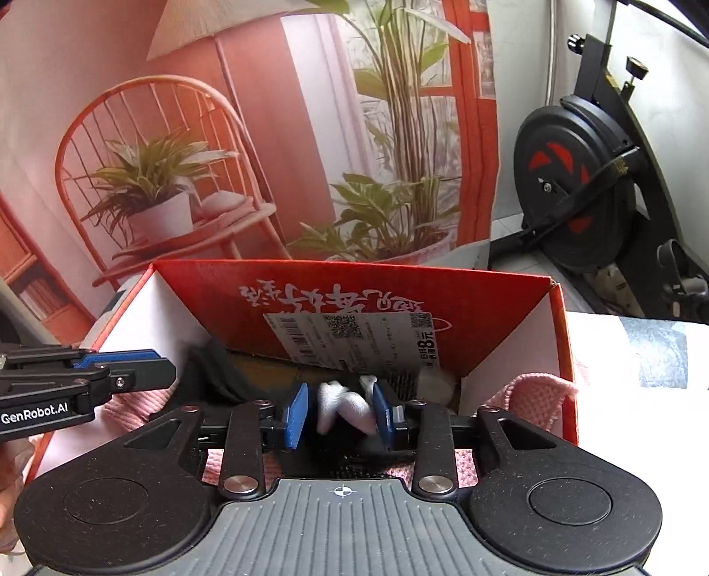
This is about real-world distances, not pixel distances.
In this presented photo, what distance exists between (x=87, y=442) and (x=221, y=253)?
1.768ft

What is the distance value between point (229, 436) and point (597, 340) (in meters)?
0.341

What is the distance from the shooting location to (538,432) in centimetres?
7.0

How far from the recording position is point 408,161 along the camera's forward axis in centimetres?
60.3

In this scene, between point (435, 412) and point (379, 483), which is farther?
point (435, 412)

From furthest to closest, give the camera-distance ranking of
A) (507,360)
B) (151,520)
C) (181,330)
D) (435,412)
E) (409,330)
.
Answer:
(181,330) > (409,330) > (507,360) > (435,412) > (151,520)

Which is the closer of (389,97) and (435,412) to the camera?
(435,412)

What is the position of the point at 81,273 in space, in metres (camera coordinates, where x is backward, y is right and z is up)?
(-0.596, -0.600, 0.085)

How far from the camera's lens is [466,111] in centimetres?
53.7

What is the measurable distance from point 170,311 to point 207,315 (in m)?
0.035

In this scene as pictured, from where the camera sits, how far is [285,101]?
480 millimetres

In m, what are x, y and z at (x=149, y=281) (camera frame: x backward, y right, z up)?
(-0.254, -0.164, 0.024)

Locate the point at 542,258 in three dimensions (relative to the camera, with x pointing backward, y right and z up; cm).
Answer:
(-92.5, 66.0, 16.7)

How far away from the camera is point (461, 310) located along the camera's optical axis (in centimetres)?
19.2

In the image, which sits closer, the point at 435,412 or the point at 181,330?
the point at 435,412

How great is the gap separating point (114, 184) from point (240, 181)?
0.837ft

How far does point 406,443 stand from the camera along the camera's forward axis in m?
0.090

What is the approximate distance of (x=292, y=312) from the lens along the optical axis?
244 mm

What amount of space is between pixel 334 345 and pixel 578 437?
0.187 meters

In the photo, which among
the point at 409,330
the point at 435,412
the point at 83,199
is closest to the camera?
the point at 435,412

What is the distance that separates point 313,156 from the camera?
1.864 ft

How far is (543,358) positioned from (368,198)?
1.850 feet

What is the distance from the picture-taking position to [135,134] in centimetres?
44.4
